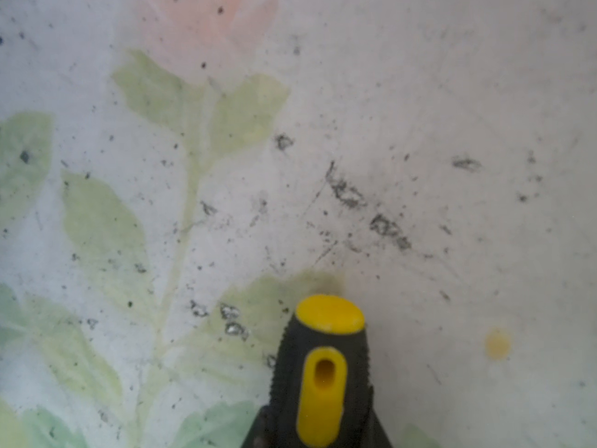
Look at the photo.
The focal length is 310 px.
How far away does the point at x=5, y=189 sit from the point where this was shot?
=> About 108 mm.
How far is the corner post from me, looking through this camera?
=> I can't tell, because I don't see any corner post.
